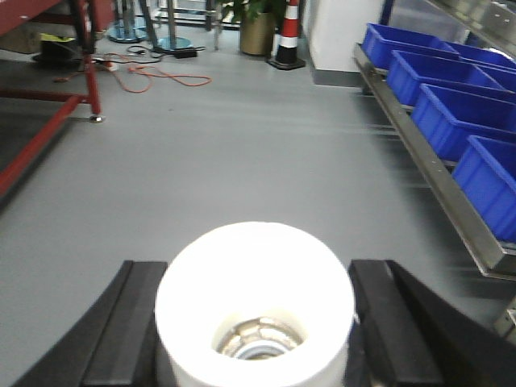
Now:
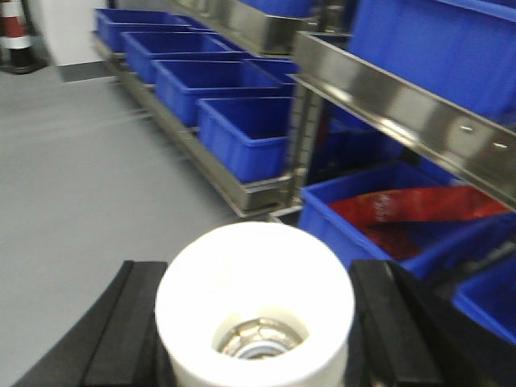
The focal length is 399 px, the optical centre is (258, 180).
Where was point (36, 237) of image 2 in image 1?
[98, 217]
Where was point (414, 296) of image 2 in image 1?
on the gripper
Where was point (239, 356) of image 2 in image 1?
moved
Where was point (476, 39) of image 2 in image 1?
out of view
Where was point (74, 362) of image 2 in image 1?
on the gripper
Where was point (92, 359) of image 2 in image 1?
on the gripper
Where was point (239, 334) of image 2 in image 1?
moved
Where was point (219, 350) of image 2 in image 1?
moved
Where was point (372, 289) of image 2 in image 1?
on the gripper
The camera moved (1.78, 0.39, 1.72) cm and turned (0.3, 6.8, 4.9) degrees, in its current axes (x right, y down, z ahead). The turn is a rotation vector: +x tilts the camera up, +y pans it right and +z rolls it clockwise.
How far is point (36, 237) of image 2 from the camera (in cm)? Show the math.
Same point in image 1: (98, 217)
Lens distortion: small
With the camera's turn undone = (98, 217) rotated by (-0.3, -6.8, -4.9) degrees = (44, 238)
Shift in x = 44 - 36 = 8 px, too small to triangulate
Depth by eye ≈ 152.0 cm
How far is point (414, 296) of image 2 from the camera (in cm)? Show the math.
Same point in image 1: it moves with the camera, so can't triangulate
Depth by eye ≈ 9.8 cm
